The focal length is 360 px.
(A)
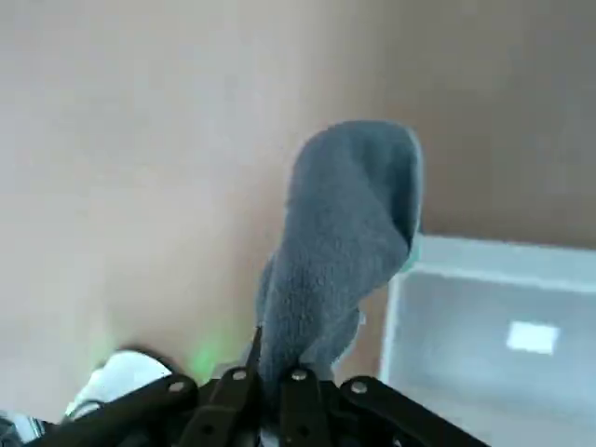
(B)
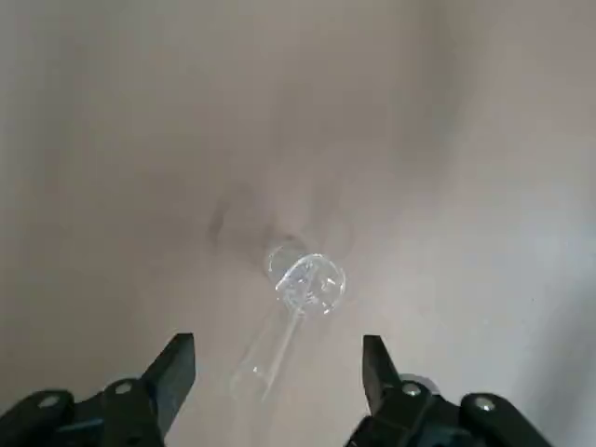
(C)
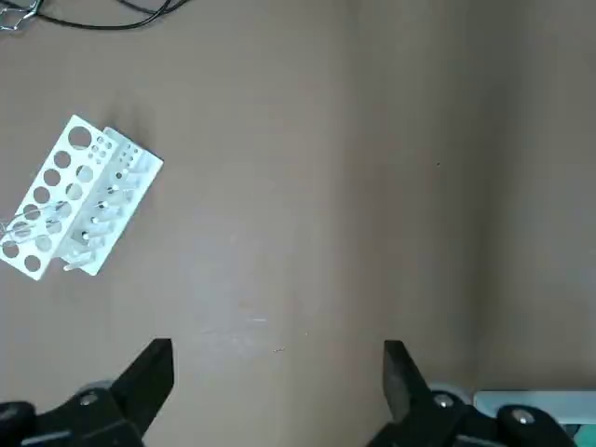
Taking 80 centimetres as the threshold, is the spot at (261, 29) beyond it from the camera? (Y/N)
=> N
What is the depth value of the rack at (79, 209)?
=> 47.9 centimetres
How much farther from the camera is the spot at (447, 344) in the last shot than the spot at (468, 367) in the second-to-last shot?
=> 19.3 centimetres
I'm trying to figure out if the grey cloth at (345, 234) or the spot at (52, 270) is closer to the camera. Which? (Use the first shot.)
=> The grey cloth at (345, 234)
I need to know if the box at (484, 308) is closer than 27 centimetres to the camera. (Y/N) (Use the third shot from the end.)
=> N
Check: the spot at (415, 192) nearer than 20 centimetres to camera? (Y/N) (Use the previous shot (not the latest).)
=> N
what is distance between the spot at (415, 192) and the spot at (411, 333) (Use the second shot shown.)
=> 14.5 centimetres
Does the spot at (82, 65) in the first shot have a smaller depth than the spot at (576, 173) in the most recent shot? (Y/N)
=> Y
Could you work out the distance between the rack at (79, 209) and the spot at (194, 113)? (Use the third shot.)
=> 21.6 centimetres
